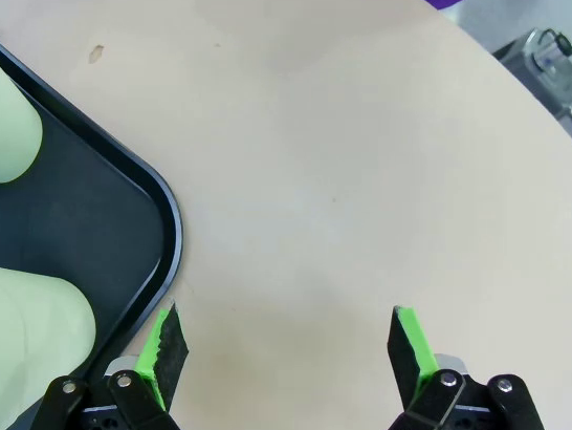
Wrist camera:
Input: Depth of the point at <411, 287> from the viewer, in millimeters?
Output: Approximately 264 millimetres.
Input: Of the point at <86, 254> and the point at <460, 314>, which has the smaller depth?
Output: Pretty sure it's the point at <86, 254>.
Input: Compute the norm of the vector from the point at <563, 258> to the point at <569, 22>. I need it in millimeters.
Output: ~1904 millimetres
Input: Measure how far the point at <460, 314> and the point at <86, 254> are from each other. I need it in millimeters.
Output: approx 274 millimetres
